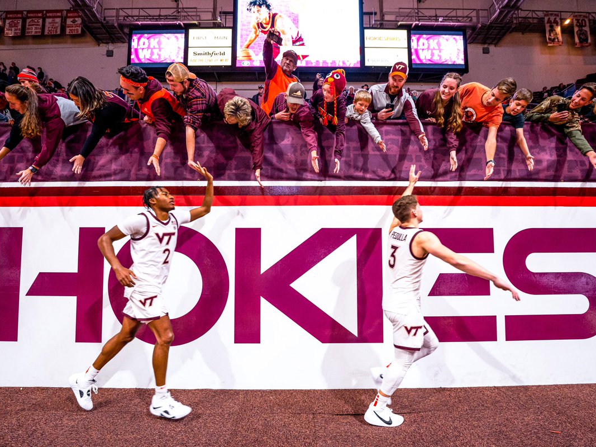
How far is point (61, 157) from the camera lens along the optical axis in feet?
12.0

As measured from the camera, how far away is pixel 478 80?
40.4ft

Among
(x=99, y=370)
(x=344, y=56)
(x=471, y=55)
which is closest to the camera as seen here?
(x=99, y=370)

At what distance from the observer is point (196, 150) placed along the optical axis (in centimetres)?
365

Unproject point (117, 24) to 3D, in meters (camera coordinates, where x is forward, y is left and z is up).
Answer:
(10.94, 5.81, 6.38)

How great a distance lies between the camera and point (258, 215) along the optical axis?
3.62m

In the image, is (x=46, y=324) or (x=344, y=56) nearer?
(x=46, y=324)

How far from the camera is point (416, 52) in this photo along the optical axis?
9.60 metres

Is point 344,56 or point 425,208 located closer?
point 425,208

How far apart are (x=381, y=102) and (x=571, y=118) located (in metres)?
2.04

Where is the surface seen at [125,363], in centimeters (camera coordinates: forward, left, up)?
(343, 173, -140)

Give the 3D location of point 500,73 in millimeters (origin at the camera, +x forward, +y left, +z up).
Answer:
(12213, -7189, 5321)

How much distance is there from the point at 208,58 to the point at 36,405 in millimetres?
8784

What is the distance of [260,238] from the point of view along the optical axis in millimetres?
3599

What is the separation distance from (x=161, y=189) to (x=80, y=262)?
1.46 metres

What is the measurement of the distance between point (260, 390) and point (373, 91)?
3.43 metres

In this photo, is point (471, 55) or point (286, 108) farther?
point (471, 55)

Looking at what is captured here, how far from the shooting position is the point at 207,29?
31.0 ft

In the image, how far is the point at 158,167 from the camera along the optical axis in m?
3.38

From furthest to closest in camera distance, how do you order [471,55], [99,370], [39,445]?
[471,55] > [99,370] > [39,445]

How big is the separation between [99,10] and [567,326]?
48.3 ft

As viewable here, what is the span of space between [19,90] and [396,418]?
4.56 meters

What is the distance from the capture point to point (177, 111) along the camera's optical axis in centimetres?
358
